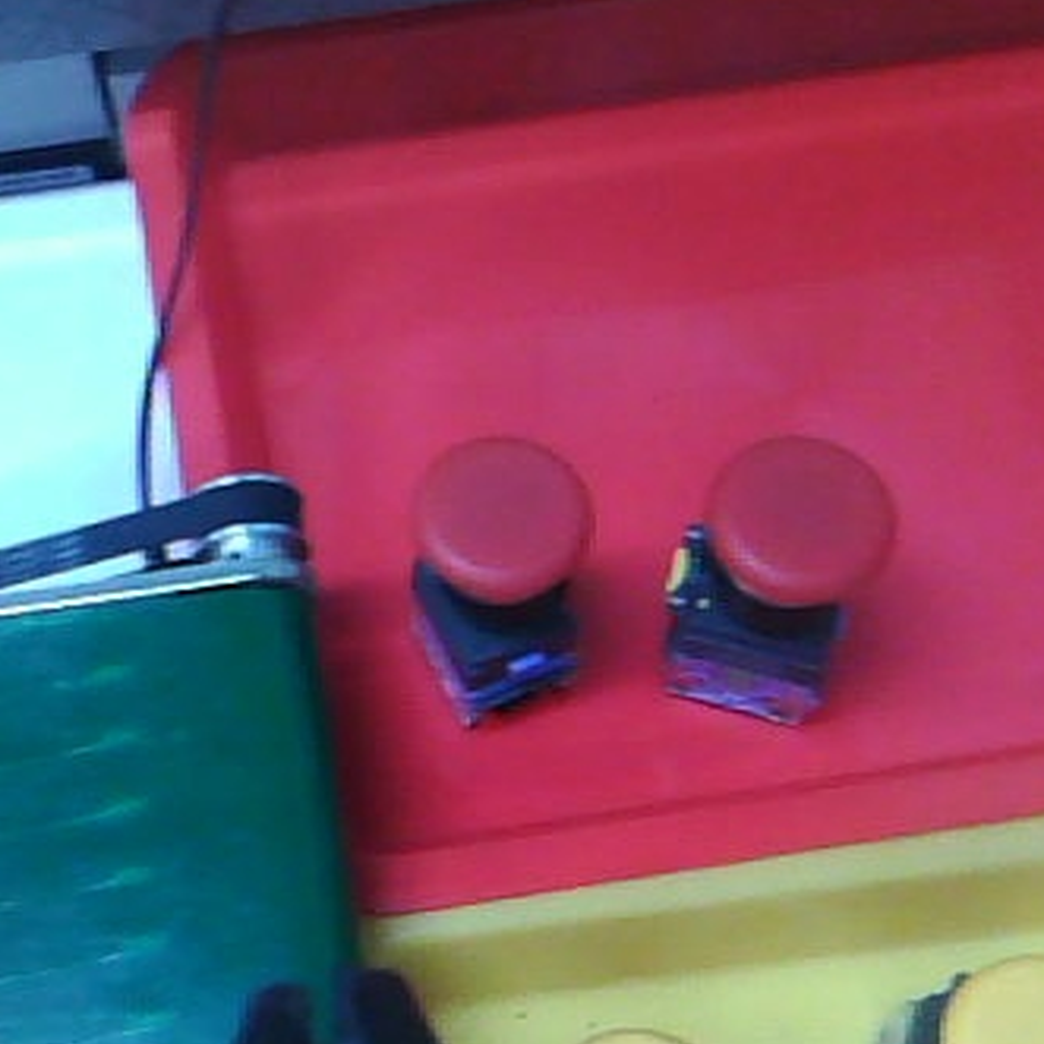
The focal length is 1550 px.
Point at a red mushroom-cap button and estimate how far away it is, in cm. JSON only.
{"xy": [503, 512], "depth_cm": 32.6}
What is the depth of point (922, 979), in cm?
36.1
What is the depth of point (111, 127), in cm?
45.6
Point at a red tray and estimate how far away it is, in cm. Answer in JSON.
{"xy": [988, 225], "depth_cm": 44.0}
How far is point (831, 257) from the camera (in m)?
0.439
